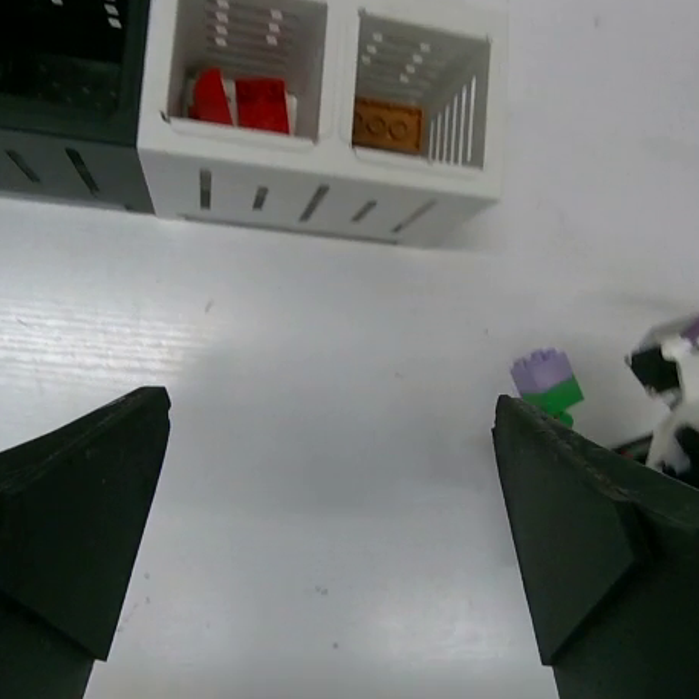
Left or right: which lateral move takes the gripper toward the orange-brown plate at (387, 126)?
right
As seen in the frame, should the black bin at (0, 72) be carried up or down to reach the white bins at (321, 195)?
down
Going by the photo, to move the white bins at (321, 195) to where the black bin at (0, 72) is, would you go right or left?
left
